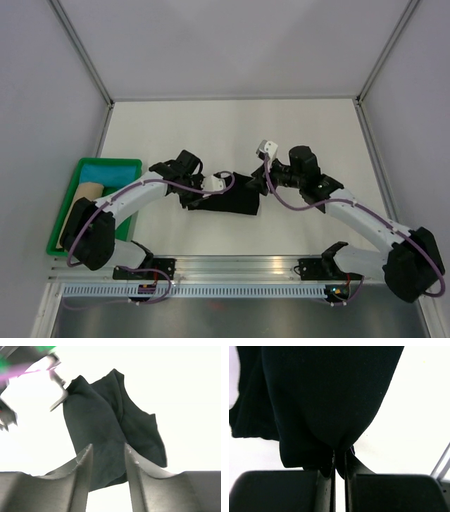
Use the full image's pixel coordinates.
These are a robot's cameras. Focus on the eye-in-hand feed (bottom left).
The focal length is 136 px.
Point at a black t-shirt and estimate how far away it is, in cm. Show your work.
Location: (103, 425)
Edge pixels: (71, 439), (147, 413)
Apparent size = sqrt((147 - 71)**2 + (439 - 413)**2) = 80 px
Actual size ~ 18.8 cm
Depth = focal length * actual size / apparent size = 136 * 18.8 / 80 = 32.0 cm
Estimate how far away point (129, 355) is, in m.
0.39
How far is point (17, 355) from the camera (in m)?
0.19
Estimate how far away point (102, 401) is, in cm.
31.9
